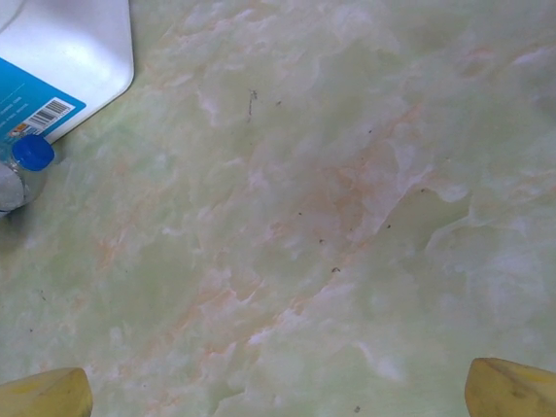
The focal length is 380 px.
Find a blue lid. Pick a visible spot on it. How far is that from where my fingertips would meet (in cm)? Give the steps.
Where the fingertips would meet: at (277, 382), depth ≈ 9.3 cm
Blue lid: at (32, 151), depth ≈ 34.0 cm
Forward = object depth − fingertip depth = 34.0 − 9.3 = 24.7 cm
Right of the fingertips ≈ -21.7 cm
Down from the fingertips ≈ -11.2 cm
Total distance = √(forward² + right² + down²) = √(24.7² + (-21.7)² + (-11.2)²) = 34.7 cm
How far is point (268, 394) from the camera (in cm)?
21.4
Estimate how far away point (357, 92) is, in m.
0.230
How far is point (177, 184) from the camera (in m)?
0.287
